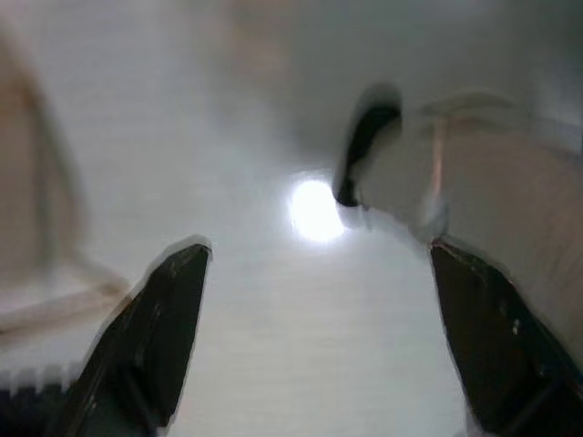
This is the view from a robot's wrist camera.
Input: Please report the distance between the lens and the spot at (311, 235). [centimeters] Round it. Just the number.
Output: 63
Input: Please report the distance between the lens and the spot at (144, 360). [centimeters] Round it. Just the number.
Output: 7
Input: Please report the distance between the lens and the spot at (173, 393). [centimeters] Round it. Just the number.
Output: 8
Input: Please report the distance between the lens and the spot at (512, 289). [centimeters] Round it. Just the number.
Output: 8
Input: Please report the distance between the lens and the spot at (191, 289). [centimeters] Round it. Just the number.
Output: 10
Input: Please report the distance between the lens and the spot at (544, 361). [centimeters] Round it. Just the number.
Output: 7
